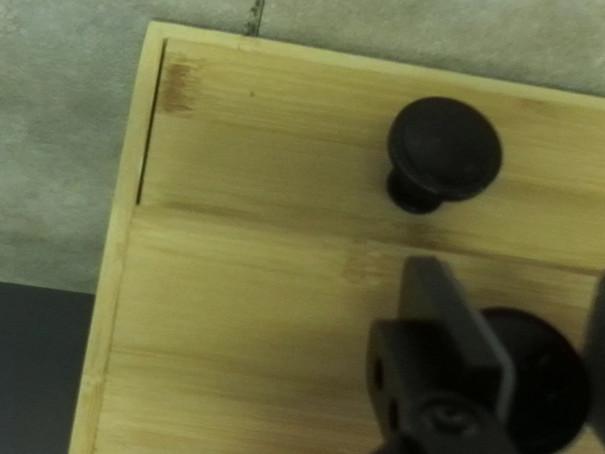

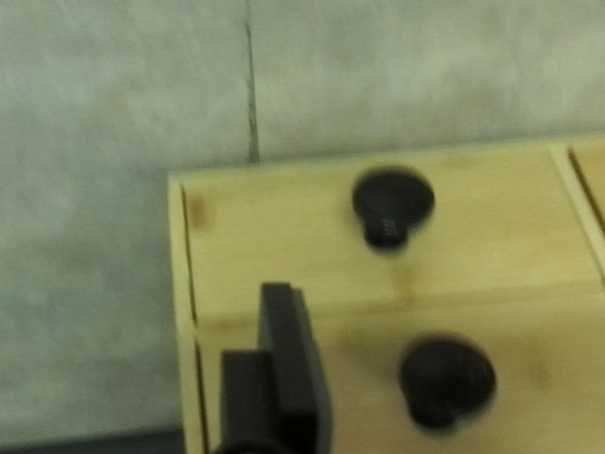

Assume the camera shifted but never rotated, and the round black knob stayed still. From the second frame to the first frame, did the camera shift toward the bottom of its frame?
yes
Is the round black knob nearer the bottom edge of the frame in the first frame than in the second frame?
no
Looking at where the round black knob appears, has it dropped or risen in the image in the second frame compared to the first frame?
dropped
